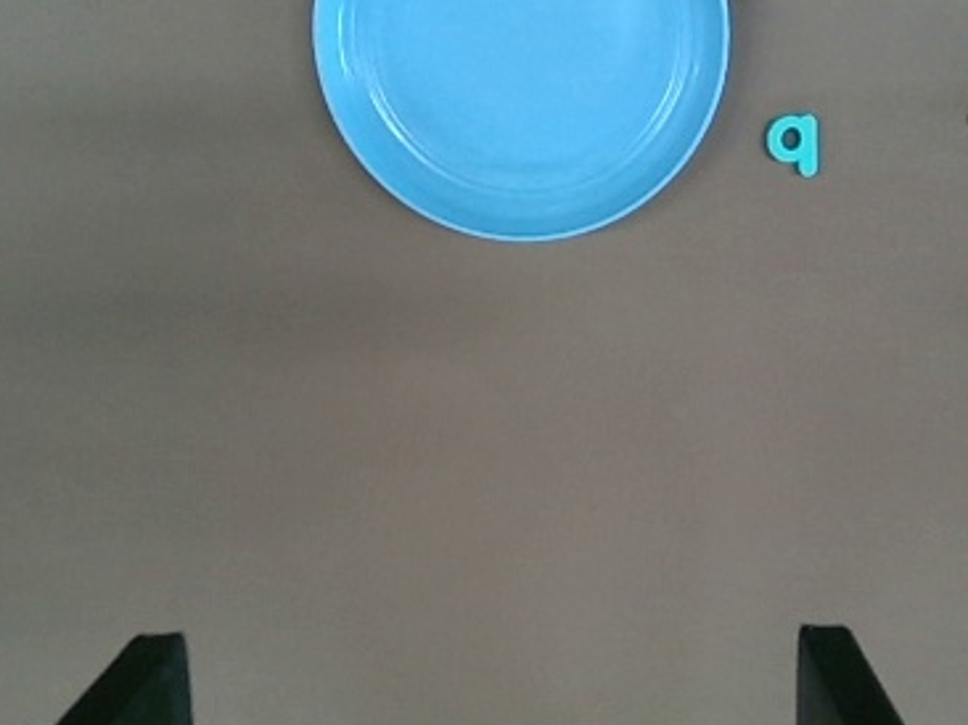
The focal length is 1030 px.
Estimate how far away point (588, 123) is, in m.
0.519
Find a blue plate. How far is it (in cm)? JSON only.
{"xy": [522, 30], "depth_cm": 50.5}
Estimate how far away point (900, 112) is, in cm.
52.1
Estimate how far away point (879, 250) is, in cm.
54.3
